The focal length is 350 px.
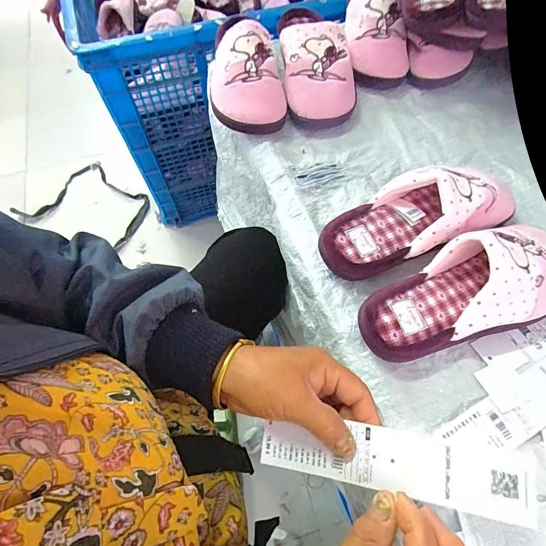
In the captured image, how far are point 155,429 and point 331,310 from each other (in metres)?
0.210

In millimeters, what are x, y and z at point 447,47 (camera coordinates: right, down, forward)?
(247, -320, 497)

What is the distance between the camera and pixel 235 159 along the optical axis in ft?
1.819

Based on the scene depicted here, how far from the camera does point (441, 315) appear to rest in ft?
1.129

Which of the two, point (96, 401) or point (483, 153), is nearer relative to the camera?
point (96, 401)

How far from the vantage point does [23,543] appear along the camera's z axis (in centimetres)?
13.9

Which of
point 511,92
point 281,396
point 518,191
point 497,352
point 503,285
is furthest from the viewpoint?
point 511,92

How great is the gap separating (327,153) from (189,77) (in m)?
0.400

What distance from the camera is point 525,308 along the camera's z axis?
12.91 inches

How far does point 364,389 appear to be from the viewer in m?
0.277

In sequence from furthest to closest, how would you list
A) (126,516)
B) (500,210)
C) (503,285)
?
(500,210) → (503,285) → (126,516)

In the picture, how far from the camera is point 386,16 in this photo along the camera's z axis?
505mm

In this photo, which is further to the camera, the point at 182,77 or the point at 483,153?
the point at 182,77

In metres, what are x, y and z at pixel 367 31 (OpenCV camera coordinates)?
(0.137, -0.349, 0.508)

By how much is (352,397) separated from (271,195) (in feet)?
0.898

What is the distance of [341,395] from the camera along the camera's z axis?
0.282 meters

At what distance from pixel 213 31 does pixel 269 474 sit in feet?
2.938

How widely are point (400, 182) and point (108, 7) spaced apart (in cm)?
82.9

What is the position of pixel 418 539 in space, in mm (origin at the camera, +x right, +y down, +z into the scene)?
(85, 155, 204)

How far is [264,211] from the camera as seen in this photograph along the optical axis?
21.73 inches

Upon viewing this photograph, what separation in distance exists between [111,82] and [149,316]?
1.863 ft

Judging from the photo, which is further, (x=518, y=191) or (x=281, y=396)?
(x=518, y=191)

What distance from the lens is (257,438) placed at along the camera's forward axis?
31.36 inches
